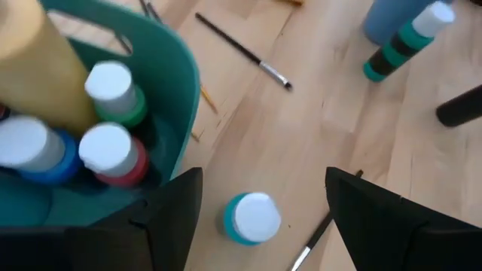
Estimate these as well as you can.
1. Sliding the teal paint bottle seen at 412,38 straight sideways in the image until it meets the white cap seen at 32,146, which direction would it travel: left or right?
Left.
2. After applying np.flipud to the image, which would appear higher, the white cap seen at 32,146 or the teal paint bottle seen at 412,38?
The white cap.
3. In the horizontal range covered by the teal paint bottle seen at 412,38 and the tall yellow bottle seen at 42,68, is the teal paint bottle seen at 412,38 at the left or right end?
Right.
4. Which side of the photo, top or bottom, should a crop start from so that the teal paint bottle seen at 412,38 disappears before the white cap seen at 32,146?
Top.
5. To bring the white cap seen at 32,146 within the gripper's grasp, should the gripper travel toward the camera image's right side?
No.
